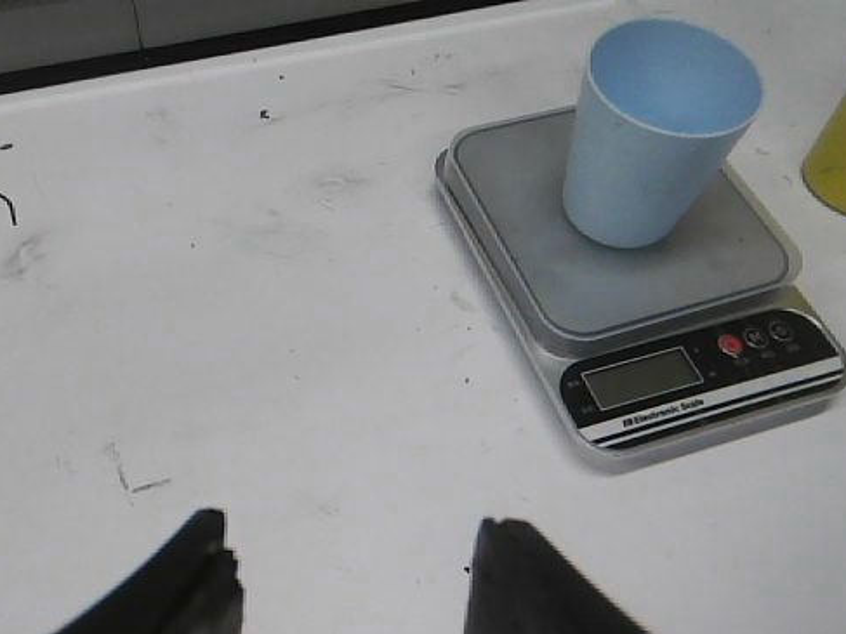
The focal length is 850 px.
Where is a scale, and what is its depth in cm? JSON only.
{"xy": [509, 280], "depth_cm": 41.2}
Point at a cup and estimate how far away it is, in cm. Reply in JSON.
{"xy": [657, 131], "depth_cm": 34.0}
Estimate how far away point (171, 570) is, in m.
0.099
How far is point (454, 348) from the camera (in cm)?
42.5
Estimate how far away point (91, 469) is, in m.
0.378
